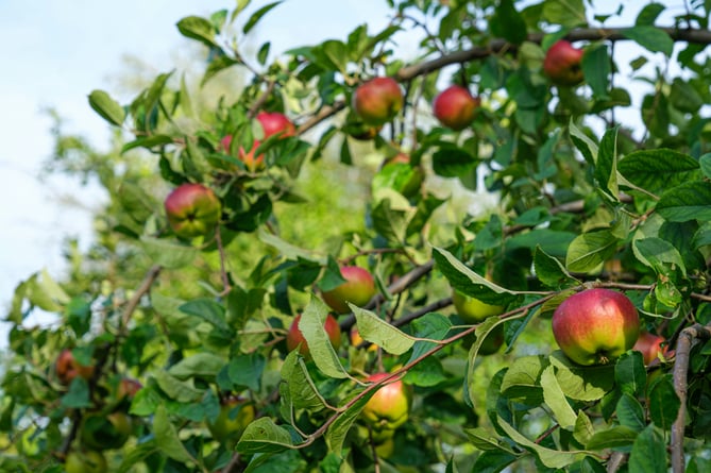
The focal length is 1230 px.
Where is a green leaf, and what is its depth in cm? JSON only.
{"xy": [542, 451], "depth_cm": 95.3}
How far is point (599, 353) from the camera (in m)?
1.052
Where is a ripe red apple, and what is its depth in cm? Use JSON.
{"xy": [595, 325], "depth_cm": 102.0}
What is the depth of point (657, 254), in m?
1.039
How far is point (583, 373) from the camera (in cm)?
107.7
